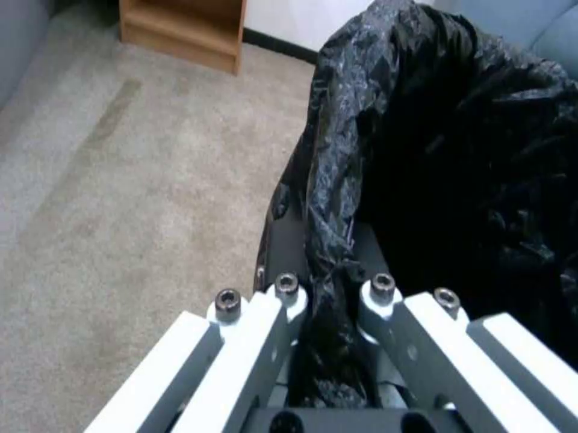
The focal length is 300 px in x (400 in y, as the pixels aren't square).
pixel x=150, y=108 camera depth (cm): 79.6
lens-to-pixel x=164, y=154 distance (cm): 69.5
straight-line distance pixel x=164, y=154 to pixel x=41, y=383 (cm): 42.7
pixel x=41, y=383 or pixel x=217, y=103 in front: pixel x=41, y=383
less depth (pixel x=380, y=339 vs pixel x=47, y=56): pixel x=380, y=339
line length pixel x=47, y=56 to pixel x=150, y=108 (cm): 30.9
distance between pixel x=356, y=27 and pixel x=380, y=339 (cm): 9.9
